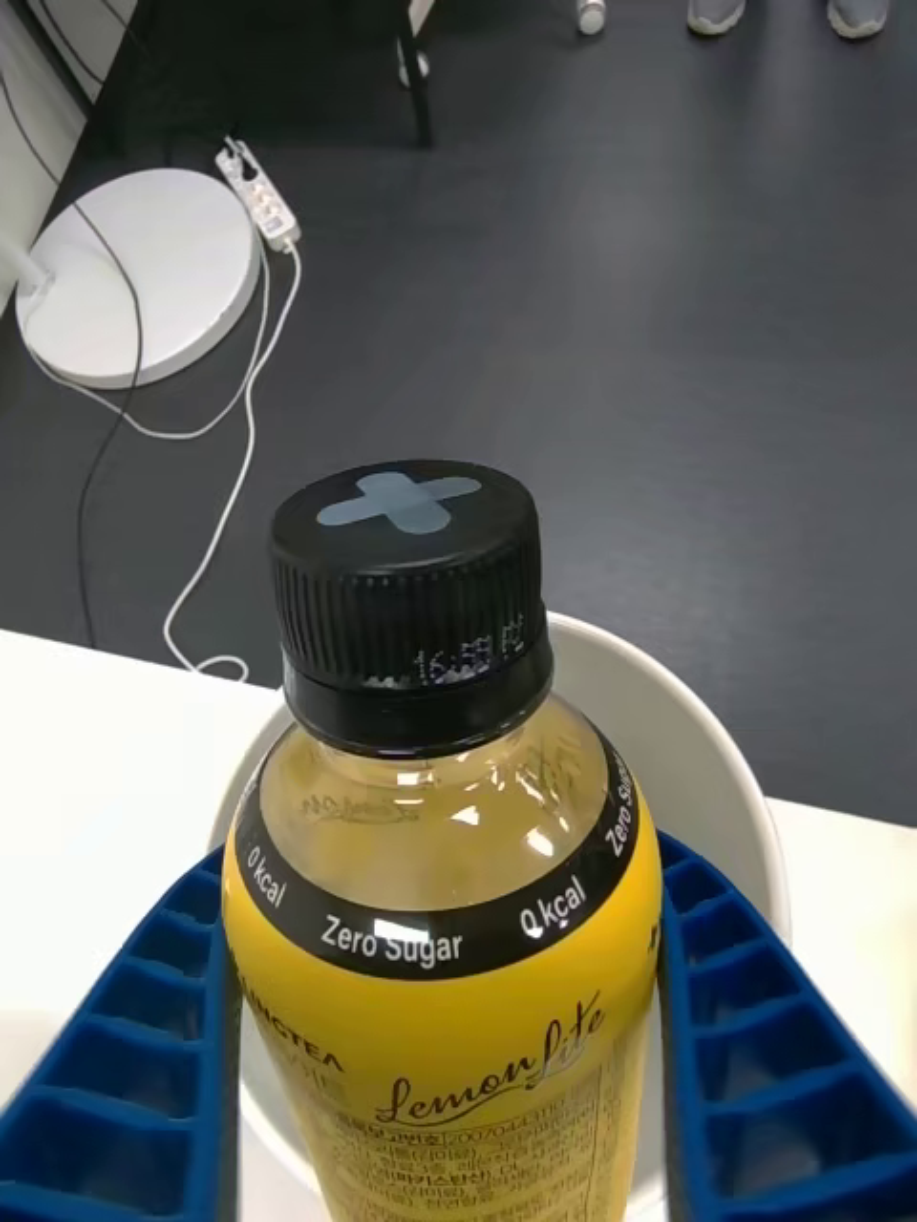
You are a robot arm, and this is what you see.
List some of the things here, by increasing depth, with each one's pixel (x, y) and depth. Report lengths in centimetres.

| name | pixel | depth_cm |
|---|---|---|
| white bowl | [698, 785] | 29.1 |
| white round base | [188, 247] | 159.2 |
| white power strip | [274, 218] | 159.7 |
| white round base | [591, 12] | 161.0 |

